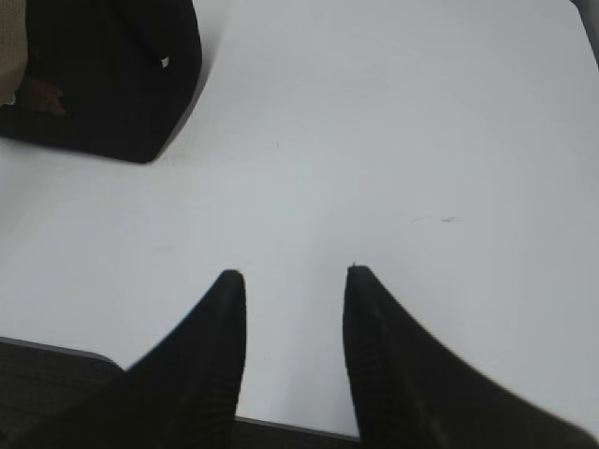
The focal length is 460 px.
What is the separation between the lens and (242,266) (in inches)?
14.77

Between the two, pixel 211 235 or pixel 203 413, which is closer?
pixel 203 413

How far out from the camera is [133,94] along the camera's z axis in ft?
1.311

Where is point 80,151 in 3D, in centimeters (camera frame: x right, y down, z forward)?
(-20.9, -5.4, 43.9)

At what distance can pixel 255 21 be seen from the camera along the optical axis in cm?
57.1

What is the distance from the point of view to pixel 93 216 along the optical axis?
40.1cm

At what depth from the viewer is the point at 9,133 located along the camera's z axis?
1.429 feet

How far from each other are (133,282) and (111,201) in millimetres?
86

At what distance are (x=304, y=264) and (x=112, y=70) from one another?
8.84 inches

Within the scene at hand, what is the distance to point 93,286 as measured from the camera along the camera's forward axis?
1.191 ft

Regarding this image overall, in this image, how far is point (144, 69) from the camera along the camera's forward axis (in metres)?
0.401

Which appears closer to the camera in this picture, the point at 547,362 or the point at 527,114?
the point at 547,362

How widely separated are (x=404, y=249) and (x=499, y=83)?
0.250 metres

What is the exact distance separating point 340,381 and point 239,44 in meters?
0.397

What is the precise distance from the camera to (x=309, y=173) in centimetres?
43.3

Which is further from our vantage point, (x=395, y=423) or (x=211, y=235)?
(x=211, y=235)

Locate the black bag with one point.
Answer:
(113, 76)

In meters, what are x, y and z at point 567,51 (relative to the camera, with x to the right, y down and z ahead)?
(0.314, -0.184, 0.547)
